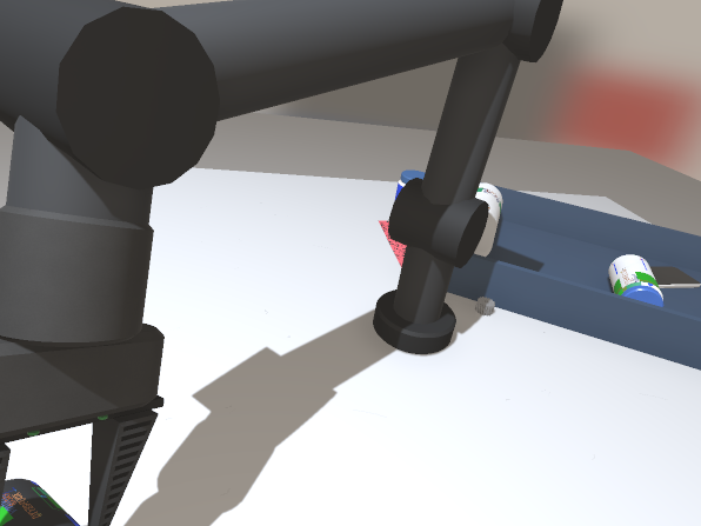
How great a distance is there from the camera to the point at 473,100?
1.571 feet

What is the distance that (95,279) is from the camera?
226 mm

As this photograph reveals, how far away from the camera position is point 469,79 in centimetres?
47.5

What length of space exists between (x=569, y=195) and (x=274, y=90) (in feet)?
4.017

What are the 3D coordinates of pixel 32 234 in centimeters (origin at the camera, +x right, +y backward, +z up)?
(-14.7, -21.5, 1.3)

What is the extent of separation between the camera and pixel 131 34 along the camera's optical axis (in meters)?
0.206

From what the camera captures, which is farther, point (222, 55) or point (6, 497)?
point (6, 497)

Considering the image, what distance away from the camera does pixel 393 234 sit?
0.564m

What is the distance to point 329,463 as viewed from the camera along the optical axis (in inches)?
17.36

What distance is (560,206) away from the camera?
39.16 inches

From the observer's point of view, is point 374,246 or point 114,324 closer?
point 114,324

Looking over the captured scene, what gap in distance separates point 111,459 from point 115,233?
0.454 feet

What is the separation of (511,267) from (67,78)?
621 mm

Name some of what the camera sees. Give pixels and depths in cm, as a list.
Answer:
- jar [635,279]: 73.4 cm

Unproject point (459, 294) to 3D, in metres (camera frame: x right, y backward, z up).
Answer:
(0.179, -0.740, -0.052)

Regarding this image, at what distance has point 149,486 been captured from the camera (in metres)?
0.399

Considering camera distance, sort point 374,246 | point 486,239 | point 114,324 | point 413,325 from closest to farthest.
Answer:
point 114,324 → point 413,325 → point 486,239 → point 374,246

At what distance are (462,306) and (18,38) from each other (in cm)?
62.7
